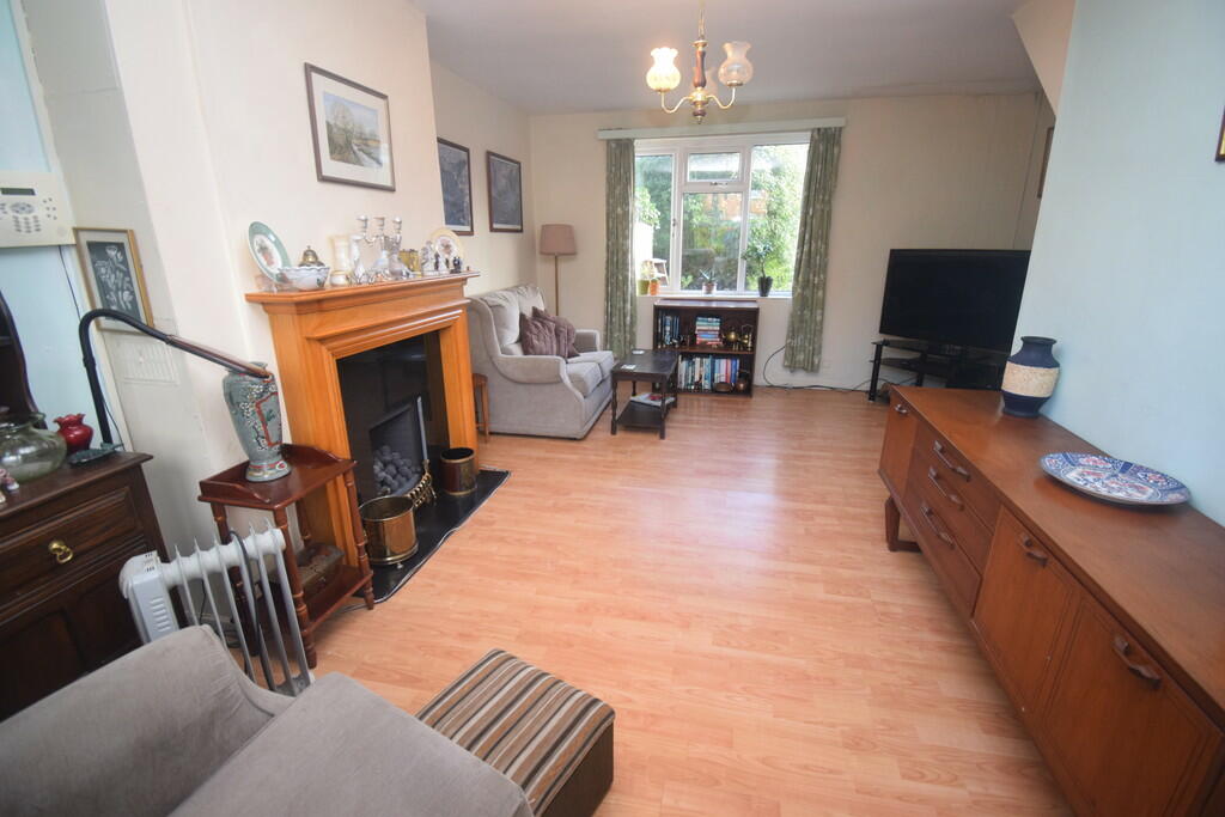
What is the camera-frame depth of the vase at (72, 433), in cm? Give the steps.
Edges: (70, 414), (80, 452)
Physical span parallel to the image plane ≈ 11.2 cm
Span in pixels = √((80 − 70)² + (452 − 414)²) = 39 px
Focal length ≈ 510 px
Distance from the camera = focal length × physical span / span in pixels = 510 × 11.2 / 39 = 146.5 cm
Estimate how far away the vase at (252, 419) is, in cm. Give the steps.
Edges: (248, 375), (264, 482)
Physical span parallel to the image plane ≈ 36.6 cm
Span in pixels = √((264 − 248)² + (482 − 375)²) = 108 px
Distance from the camera = focal length × physical span / span in pixels = 510 × 36.6 / 108 = 172.8 cm
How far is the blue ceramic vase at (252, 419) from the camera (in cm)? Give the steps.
Edges: (248, 374), (266, 482)
Physical span parallel to the image plane ≈ 36.7 cm
Span in pixels = √((266 − 248)² + (482 − 374)²) = 109 px
Distance from the camera = focal length × physical span / span in pixels = 510 × 36.7 / 109 = 171.7 cm
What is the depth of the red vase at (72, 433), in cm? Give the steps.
Edges: (70, 414), (80, 451)
Physical span parallel to the image plane ≈ 11.0 cm
Span in pixels = √((80 − 70)² + (451 − 414)²) = 38 px
Distance from the camera = focal length × physical span / span in pixels = 510 × 11.0 / 38 = 147.6 cm
